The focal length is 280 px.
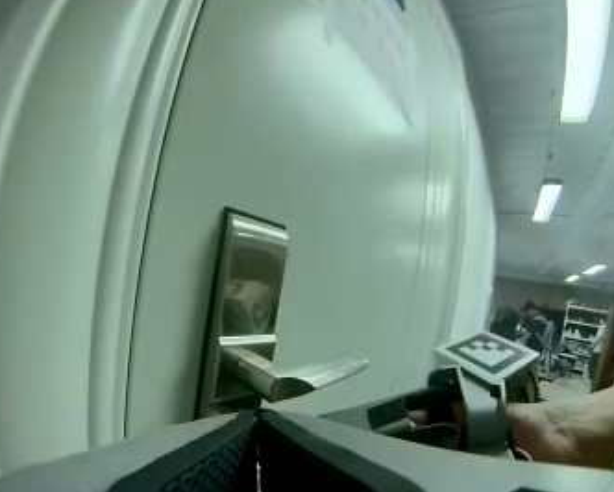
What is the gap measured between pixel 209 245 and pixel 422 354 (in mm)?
725

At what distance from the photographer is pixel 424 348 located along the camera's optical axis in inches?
29.17

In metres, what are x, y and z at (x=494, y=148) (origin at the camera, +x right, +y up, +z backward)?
(1.754, 0.905, -2.417)

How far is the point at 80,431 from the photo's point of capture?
0.112 metres

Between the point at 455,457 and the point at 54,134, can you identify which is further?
the point at 54,134

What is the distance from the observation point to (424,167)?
2.011 feet

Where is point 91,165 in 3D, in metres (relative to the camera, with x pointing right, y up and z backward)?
(-0.112, 0.046, -0.119)

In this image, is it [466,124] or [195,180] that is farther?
[466,124]

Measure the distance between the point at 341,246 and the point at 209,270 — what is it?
0.619 feet

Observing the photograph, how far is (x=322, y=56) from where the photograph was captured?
0.305m

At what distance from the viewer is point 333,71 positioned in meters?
0.324

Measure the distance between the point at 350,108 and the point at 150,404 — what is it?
391mm

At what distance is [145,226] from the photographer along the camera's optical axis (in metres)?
0.158

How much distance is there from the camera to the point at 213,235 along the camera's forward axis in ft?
0.661

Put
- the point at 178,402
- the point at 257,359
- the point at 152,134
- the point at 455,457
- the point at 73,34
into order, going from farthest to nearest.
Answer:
the point at 257,359
the point at 178,402
the point at 152,134
the point at 73,34
the point at 455,457

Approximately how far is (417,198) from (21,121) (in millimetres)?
608

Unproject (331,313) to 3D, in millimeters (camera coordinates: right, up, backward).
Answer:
(32, -83, -342)

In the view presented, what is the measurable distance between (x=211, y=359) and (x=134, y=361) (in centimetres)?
6.1

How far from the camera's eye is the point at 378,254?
0.439 meters

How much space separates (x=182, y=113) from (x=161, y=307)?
13.8 cm

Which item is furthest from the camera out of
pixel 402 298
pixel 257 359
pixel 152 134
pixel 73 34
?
pixel 402 298

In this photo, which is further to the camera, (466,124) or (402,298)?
(466,124)

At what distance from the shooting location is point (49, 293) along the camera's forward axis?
3.95 inches
